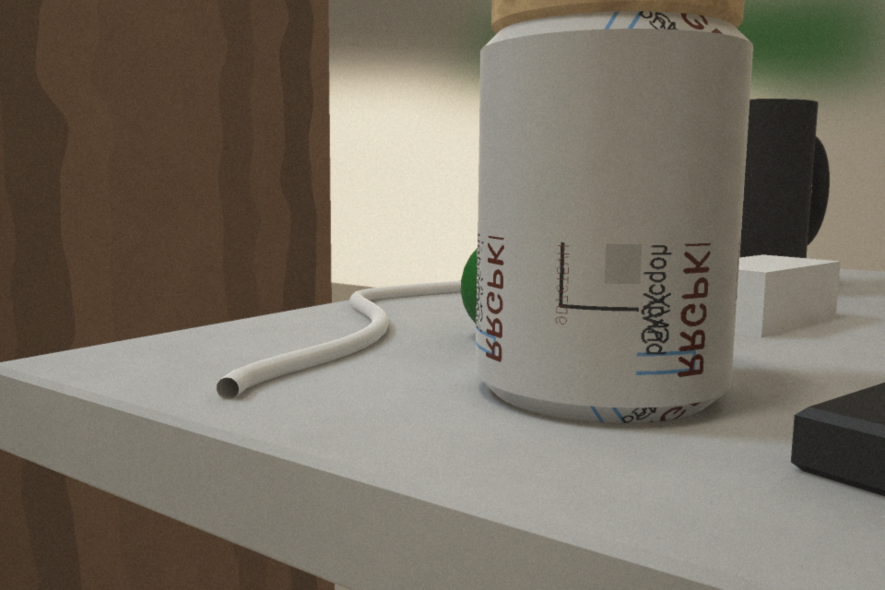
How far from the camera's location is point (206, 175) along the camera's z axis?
0.75 meters

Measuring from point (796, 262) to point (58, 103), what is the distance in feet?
1.79

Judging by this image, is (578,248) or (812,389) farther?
(812,389)

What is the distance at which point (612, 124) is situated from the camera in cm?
19.8

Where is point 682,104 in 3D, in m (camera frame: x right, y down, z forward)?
(0.059, -0.047, 0.198)

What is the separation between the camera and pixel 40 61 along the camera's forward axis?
24.12 inches

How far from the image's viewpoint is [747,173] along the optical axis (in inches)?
17.32

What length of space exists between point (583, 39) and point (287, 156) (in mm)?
665

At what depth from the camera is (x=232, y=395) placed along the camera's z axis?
0.778ft

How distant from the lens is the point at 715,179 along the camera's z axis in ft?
0.68

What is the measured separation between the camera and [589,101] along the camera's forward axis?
0.20 metres

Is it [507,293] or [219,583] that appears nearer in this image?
[507,293]

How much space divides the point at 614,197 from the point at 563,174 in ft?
0.05

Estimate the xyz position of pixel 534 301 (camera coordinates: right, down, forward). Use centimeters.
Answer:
(2.4, 0.2, 21.3)

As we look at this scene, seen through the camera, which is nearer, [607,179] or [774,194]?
[607,179]

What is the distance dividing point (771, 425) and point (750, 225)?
0.25 m

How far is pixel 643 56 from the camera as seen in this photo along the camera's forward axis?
0.641 feet
